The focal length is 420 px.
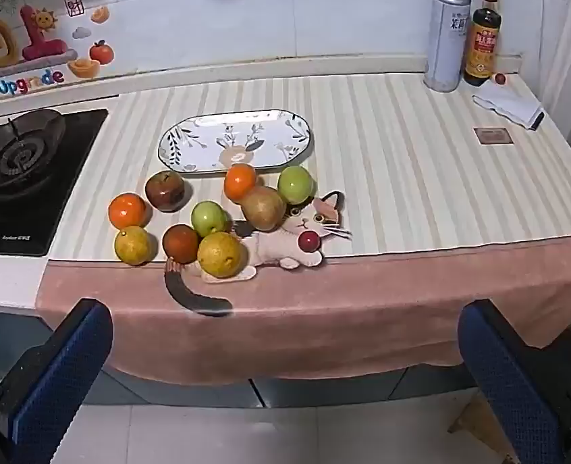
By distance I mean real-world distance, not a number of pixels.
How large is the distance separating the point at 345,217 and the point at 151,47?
574 mm

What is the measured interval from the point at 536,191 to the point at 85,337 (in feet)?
2.414

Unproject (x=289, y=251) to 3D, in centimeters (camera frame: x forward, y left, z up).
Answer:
(60.8, -0.5, -2.9)

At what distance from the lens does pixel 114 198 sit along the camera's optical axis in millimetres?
639

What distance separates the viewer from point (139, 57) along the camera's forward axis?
0.842 m

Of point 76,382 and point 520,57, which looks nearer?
point 76,382

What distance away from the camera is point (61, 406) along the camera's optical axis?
3.46 inches

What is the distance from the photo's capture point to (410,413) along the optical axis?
114.2cm

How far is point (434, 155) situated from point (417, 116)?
112mm

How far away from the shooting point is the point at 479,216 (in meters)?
0.619

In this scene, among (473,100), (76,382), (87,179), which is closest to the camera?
(76,382)

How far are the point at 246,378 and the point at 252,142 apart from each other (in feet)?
1.392

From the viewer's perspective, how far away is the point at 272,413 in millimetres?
1177

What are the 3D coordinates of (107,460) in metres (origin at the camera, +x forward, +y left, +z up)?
(1.089, 0.551, -0.739)

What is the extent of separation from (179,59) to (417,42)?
1.755ft

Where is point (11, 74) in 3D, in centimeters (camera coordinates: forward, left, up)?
(84.0, 70.2, 37.8)

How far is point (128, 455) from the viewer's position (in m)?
1.103

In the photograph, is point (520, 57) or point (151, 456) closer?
point (520, 57)

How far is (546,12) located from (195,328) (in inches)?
37.95

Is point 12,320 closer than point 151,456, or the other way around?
point 12,320

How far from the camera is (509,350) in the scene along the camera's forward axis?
0.293 ft

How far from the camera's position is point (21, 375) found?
8.2cm

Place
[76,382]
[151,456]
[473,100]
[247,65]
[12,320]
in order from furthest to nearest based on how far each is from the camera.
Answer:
[151,456]
[247,65]
[473,100]
[12,320]
[76,382]
